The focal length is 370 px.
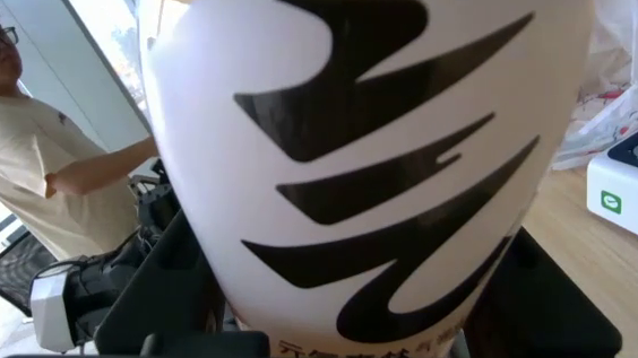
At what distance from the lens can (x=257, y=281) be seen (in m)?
0.069

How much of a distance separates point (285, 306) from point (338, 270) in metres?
0.015

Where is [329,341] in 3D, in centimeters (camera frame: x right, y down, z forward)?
(0.2, 3.3, 7.6)

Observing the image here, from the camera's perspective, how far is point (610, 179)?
1.005 feet

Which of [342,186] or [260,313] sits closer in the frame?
[342,186]

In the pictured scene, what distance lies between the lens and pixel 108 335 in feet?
0.213

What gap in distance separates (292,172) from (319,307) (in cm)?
3.0

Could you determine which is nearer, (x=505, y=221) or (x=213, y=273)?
(x=505, y=221)

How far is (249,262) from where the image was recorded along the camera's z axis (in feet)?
0.218

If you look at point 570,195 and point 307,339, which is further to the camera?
point 570,195

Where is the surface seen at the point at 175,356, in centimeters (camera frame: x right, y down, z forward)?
(-2.3, 2.9, 6.0)

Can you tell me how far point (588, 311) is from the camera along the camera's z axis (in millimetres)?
73

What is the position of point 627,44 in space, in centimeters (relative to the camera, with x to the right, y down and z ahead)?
(39.5, -17.3, 48.2)

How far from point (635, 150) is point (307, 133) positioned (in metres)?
0.367

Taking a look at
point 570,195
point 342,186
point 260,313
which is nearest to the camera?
point 342,186

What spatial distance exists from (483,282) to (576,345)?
0.017m

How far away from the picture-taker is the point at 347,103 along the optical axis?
48mm

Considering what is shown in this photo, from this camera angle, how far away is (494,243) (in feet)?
0.214

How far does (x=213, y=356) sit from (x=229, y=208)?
0.024m

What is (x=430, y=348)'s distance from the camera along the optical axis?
0.268 feet

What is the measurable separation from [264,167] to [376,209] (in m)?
0.018

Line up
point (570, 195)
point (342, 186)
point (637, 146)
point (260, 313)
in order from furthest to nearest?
point (570, 195) > point (637, 146) > point (260, 313) > point (342, 186)

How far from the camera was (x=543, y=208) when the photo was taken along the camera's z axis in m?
0.385
